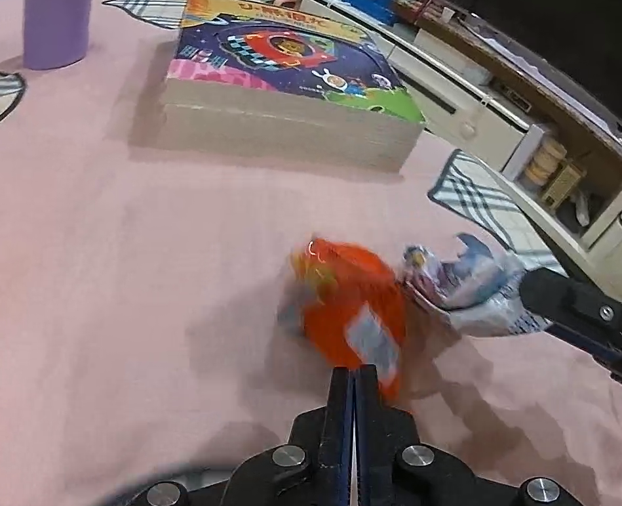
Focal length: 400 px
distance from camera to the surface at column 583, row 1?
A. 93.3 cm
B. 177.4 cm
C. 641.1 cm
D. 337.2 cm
A
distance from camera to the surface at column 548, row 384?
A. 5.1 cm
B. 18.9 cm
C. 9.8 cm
B
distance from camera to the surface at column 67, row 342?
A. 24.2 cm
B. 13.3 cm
B
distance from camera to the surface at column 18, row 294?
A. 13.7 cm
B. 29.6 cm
A
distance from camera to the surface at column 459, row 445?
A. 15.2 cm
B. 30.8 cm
A
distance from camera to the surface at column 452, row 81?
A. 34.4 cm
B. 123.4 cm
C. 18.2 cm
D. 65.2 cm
B
